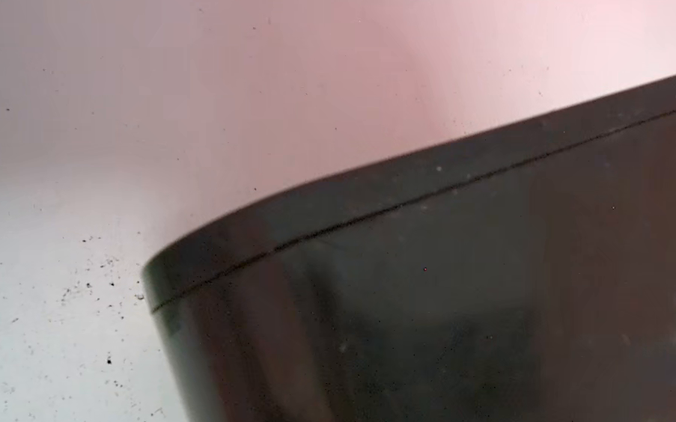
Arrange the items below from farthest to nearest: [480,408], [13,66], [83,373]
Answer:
[13,66] > [83,373] > [480,408]

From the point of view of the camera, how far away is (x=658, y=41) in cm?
40.3

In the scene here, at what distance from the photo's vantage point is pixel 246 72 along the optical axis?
29.0 cm

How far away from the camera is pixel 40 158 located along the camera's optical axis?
0.250 m

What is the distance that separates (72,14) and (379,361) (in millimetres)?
257

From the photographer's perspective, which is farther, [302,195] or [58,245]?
[58,245]

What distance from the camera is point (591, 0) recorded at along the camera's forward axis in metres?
0.390

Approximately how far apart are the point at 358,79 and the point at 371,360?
0.248 m

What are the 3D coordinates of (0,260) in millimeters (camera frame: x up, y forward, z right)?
(-21, 235, -142)

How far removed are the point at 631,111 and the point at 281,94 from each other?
20.9cm

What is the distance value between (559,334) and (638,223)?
3.4 centimetres

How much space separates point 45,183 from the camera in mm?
247

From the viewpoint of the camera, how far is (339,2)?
0.319 meters

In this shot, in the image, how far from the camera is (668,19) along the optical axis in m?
0.415

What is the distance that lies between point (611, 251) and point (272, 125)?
21.4 cm

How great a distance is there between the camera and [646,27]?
15.86 inches

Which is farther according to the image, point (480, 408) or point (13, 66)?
point (13, 66)

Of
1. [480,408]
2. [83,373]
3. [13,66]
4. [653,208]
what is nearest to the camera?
[480,408]

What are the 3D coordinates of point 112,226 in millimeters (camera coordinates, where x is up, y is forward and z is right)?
(-8, 250, -103)

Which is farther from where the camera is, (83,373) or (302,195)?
(83,373)

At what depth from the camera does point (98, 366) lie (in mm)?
234

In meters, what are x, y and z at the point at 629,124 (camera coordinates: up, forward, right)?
(0.019, 0.110, 0.068)

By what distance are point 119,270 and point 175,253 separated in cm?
17.5
